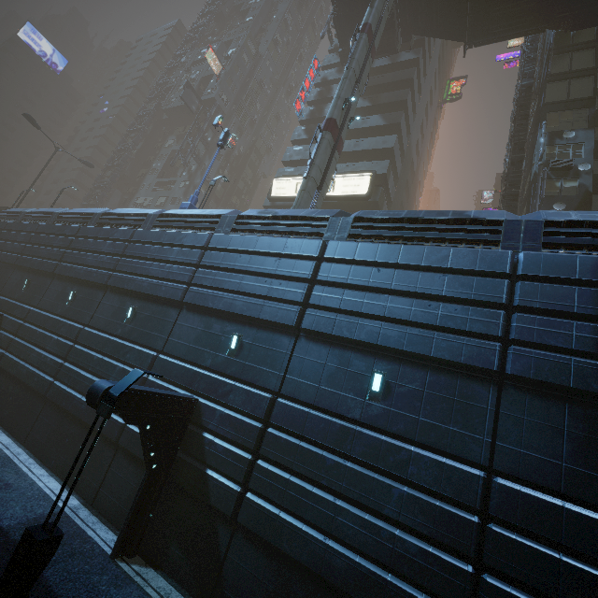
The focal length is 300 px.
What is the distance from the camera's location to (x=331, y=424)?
8.69 meters

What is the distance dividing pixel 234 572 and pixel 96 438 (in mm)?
5850

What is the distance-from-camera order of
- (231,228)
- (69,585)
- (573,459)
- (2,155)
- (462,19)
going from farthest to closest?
1. (2,155)
2. (462,19)
3. (231,228)
4. (69,585)
5. (573,459)

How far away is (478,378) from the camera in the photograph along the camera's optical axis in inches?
310

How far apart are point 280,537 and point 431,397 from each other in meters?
5.55

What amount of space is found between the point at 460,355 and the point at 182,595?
1035 centimetres

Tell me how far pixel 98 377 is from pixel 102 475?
420 cm

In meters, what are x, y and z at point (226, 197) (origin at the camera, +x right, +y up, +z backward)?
(-11.72, 16.40, -48.38)

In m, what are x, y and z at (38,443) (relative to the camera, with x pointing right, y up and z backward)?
(-11.84, -6.57, -13.61)

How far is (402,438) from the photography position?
8.21 meters

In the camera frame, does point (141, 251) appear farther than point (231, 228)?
Yes

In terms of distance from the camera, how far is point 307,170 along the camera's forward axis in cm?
1703

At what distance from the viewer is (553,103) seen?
2200 centimetres

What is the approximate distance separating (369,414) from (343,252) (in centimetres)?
550

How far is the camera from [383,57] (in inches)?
1292

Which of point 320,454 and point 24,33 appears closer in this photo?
point 320,454

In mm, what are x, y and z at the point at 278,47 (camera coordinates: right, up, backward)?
(-3559, 44610, -52969)

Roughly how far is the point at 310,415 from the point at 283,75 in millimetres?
65694

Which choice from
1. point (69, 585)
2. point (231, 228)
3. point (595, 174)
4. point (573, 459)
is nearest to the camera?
point (573, 459)

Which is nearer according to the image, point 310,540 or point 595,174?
point 310,540

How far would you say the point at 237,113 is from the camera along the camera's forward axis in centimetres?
4703

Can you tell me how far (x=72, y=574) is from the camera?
8008 mm

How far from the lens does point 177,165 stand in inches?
1961
